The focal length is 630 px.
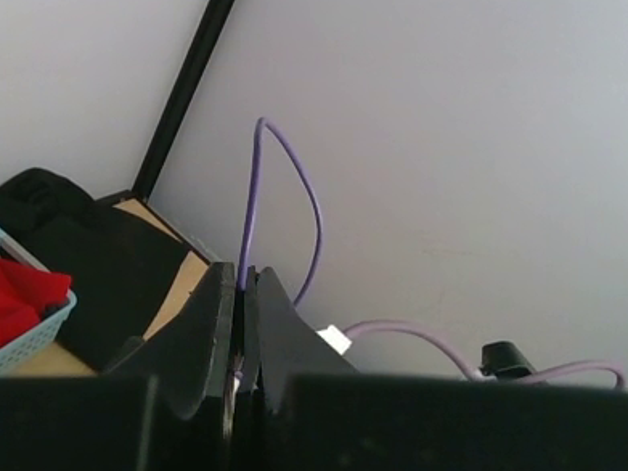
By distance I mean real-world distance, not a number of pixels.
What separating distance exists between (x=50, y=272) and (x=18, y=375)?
0.440 feet

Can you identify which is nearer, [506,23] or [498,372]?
[498,372]

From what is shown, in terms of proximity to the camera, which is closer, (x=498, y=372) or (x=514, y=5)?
(x=498, y=372)

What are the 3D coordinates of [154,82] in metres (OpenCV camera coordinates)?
(-0.269, -0.258, 1.032)

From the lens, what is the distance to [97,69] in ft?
2.93

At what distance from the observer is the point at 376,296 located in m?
1.05

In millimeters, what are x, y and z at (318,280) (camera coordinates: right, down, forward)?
(6, 76, 1089)

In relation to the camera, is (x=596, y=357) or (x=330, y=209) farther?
(x=330, y=209)

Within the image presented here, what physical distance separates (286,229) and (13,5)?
1.845ft

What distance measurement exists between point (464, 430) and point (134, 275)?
0.97 metres

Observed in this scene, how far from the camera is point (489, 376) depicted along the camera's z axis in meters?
0.50

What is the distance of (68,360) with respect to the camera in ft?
2.67

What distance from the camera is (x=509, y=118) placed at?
0.87 meters

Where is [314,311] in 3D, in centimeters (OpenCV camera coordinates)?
(-0.3, 13.1, 111.3)

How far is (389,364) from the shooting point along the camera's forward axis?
106.8 cm

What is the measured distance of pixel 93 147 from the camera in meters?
1.01

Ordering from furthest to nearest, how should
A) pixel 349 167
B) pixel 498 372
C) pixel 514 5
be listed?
pixel 349 167 → pixel 514 5 → pixel 498 372

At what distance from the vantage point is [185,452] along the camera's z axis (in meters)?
0.05

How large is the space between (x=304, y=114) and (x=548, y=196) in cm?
37.9

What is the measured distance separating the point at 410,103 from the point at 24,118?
0.55m

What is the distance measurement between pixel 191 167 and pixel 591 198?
2.158 feet

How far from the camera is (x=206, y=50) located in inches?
41.05

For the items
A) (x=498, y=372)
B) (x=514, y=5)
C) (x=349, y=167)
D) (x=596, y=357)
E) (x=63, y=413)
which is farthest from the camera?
(x=349, y=167)
